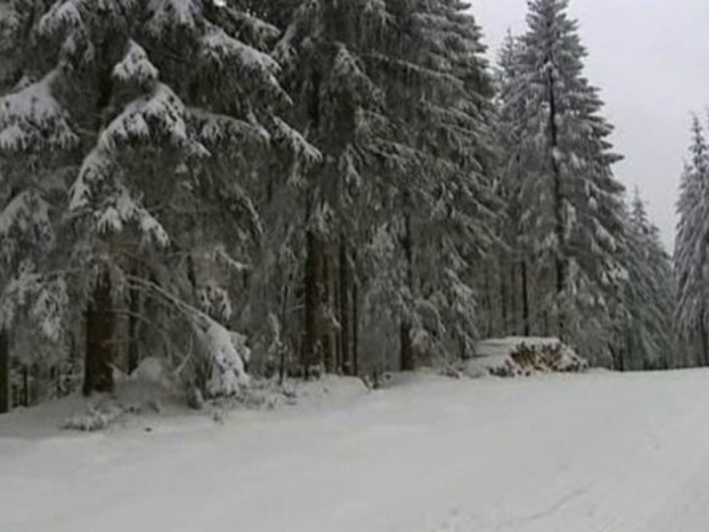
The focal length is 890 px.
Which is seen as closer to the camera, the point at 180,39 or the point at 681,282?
the point at 180,39

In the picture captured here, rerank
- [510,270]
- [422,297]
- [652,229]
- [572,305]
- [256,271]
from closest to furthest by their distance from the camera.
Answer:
[256,271], [422,297], [572,305], [510,270], [652,229]

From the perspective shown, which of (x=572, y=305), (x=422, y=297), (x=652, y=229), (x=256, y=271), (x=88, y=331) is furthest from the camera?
(x=652, y=229)

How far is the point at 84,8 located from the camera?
11.2 meters

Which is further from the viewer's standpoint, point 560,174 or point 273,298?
point 560,174

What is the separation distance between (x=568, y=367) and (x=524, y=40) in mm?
14810

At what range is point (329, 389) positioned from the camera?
55.2 feet

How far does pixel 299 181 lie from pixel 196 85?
4748 millimetres

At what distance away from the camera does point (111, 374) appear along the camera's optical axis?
497 inches

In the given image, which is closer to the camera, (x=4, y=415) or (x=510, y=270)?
(x=4, y=415)

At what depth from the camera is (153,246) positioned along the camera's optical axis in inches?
465

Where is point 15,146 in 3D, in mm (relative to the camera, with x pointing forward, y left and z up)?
(10811, 4076, 1431)

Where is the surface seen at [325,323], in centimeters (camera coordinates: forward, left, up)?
(1945, 64, -126)

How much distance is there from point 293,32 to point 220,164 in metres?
6.40

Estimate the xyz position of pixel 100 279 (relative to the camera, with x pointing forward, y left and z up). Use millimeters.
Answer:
(11781, 3333, -183)

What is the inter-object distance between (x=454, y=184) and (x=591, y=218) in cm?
1073

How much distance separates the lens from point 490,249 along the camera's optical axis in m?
29.9

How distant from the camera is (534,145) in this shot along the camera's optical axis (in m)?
34.1

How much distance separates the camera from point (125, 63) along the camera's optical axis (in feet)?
36.9

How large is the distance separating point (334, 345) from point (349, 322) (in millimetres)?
5536

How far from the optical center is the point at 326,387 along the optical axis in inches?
662

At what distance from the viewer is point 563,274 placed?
3366cm

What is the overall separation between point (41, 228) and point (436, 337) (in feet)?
51.7
